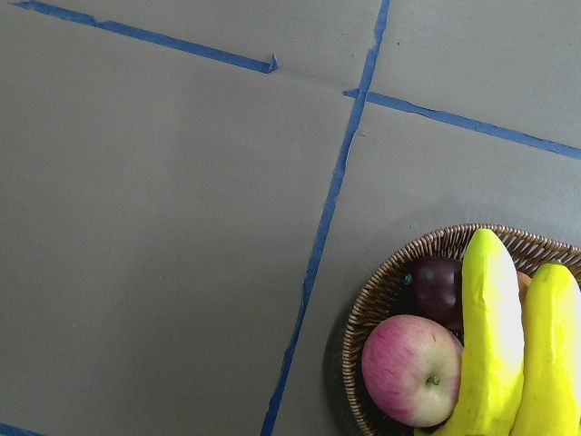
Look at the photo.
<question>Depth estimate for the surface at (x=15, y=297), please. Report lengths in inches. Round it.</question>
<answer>16 in</answer>
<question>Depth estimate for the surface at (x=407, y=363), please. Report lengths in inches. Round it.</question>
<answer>12 in</answer>
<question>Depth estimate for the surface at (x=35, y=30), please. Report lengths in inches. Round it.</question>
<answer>16 in</answer>
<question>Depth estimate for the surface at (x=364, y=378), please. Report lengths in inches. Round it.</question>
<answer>13 in</answer>
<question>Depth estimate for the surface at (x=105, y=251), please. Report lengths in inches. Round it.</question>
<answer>16 in</answer>
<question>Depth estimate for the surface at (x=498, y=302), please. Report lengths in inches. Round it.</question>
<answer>12 in</answer>
